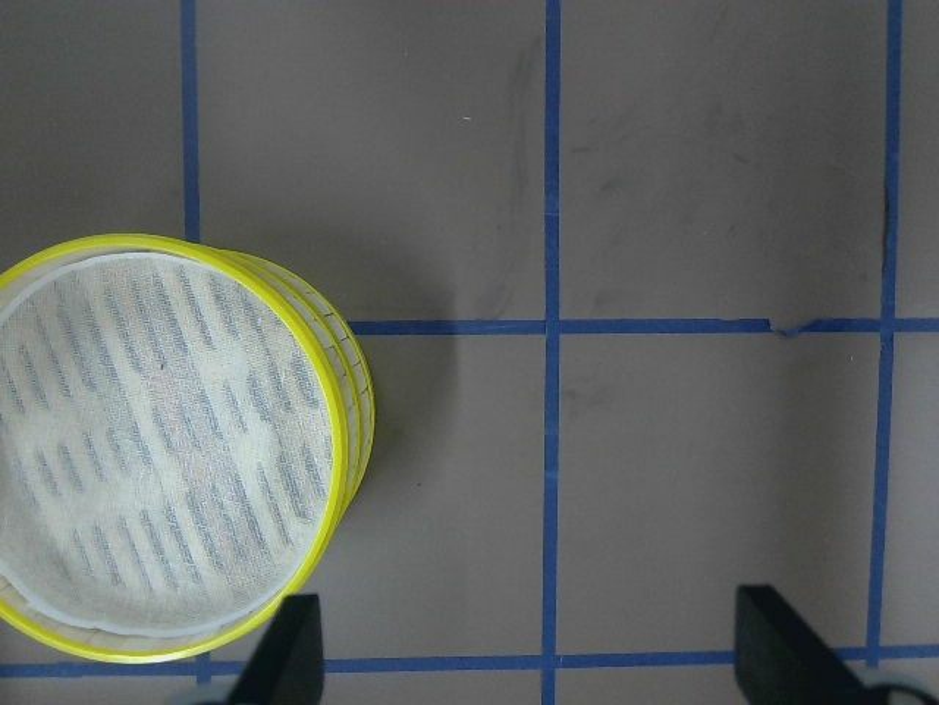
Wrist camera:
fingertips—the steamer near 170,441 distance? I need it in cm. Answer in JSON.
Answer:
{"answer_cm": 28.6}
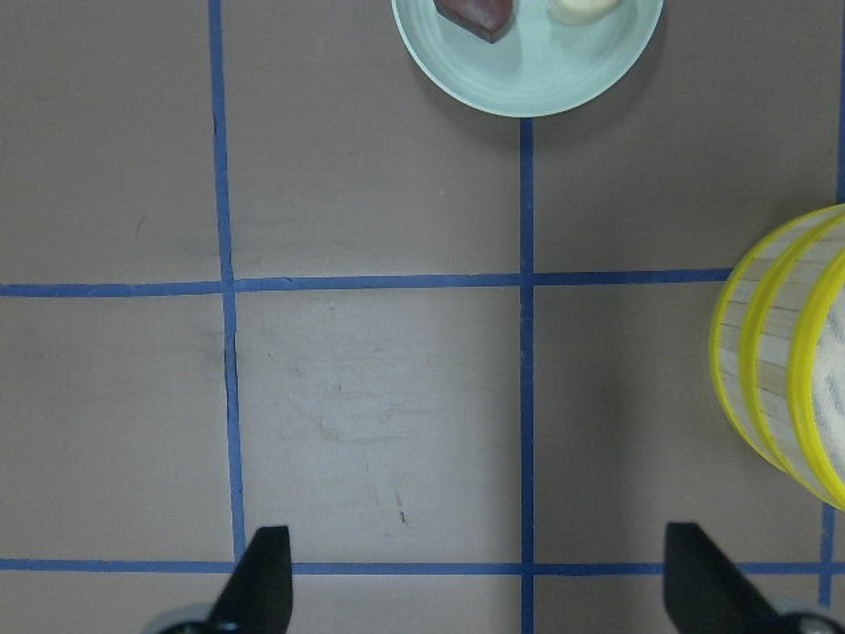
fingertips—the plate near 528,73 distance? I need it in cm. Answer in JSON.
Answer:
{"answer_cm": 39.5}
